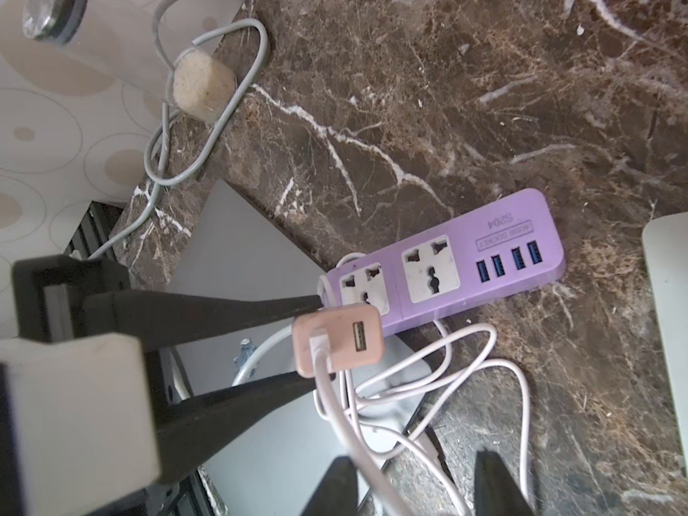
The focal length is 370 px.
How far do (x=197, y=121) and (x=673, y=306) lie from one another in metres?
0.498

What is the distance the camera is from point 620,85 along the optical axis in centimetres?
20.6

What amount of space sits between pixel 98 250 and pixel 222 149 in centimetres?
22.7

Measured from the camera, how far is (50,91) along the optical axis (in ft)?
1.683

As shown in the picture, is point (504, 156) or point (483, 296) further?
point (504, 156)

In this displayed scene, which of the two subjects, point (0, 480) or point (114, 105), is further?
point (114, 105)

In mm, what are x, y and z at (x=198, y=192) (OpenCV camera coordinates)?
(-159, -70, 467)

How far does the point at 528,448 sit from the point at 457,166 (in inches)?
7.28

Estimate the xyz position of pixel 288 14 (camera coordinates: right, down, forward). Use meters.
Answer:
(-0.054, -0.239, 0.414)

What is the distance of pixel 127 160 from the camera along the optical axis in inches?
23.85

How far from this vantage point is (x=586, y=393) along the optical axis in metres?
0.197

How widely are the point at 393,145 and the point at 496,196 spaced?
0.100 m

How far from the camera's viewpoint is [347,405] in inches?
10.80

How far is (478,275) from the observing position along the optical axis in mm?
212

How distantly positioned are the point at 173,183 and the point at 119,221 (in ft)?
0.466

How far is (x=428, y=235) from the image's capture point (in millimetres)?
235

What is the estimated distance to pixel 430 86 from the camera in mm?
293

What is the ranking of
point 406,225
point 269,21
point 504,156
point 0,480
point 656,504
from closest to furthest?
point 0,480 < point 656,504 < point 504,156 < point 406,225 < point 269,21

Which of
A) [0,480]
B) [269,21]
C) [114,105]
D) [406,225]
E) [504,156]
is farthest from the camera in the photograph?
[114,105]

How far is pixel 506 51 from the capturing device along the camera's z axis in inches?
10.08

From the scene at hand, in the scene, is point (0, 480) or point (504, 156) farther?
point (504, 156)

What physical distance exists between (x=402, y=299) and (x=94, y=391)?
0.175m

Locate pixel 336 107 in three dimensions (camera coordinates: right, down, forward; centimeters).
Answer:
(-0.4, -12.9, 35.3)
